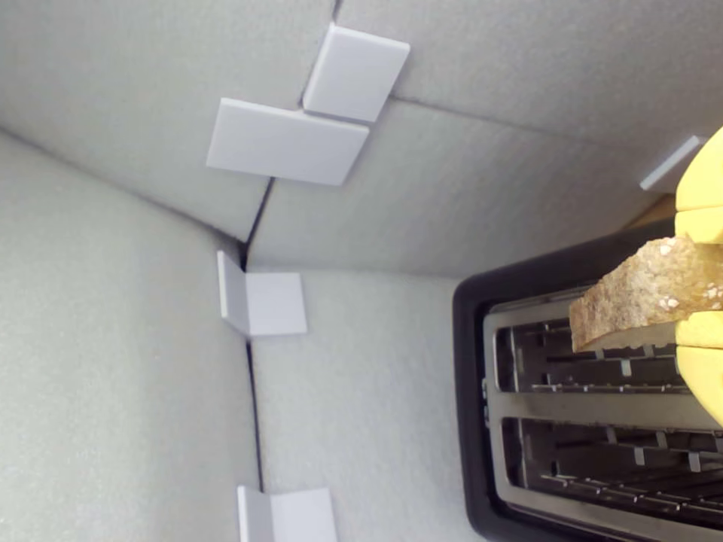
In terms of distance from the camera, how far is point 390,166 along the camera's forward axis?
20.71 inches

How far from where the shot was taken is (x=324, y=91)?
0.435 metres

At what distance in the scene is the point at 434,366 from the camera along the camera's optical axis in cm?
62.5

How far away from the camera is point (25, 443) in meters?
0.320

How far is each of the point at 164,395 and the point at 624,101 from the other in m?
0.463

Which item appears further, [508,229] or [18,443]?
[508,229]

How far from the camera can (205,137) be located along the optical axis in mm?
470

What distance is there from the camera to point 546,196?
603mm

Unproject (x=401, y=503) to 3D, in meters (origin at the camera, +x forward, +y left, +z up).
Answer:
(0.529, -0.037, -0.221)

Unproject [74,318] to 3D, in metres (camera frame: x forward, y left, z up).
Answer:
(0.391, 0.197, -0.033)

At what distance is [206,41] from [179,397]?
26.4 centimetres

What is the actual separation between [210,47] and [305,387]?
12.80 inches

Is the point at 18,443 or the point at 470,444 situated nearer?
the point at 18,443

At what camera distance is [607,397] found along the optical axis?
15.29 inches

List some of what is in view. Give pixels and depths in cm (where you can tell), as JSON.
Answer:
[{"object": "bread", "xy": [661, 297]}, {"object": "toaster", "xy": [469, 362], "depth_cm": 50.6}]

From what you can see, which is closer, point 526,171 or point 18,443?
point 18,443

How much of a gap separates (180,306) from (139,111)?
0.162m

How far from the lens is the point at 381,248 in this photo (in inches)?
24.95
